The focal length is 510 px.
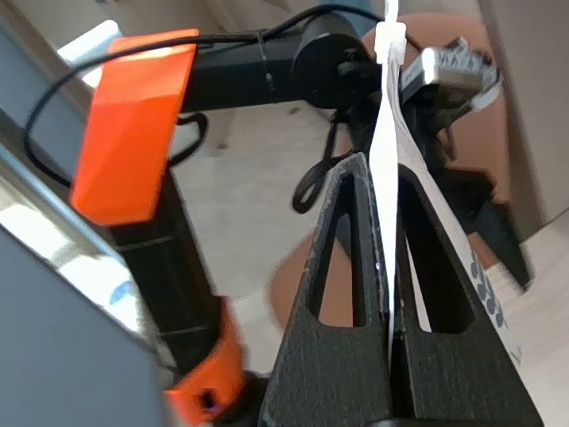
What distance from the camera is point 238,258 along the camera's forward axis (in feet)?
5.82

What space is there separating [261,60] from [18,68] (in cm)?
213.2

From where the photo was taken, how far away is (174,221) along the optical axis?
42.3 cm

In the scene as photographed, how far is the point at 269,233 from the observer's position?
178.2 cm

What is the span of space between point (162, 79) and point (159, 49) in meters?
0.03

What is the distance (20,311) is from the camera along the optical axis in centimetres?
118.3

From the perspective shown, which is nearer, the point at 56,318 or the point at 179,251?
the point at 179,251

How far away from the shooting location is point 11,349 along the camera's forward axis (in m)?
1.10

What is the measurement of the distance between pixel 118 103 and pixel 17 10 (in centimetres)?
227.9

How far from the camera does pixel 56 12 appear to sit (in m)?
2.22

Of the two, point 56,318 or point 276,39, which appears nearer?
point 276,39

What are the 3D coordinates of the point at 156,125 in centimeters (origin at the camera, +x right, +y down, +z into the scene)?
(-8.9, -6.3, 36.8)

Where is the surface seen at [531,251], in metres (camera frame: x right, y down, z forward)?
(0.252, 0.039, 0.506)

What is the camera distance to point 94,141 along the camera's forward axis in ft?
1.21

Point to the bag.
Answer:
(388,164)

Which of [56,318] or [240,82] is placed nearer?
[240,82]

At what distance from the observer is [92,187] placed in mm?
370

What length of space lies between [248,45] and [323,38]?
60 mm
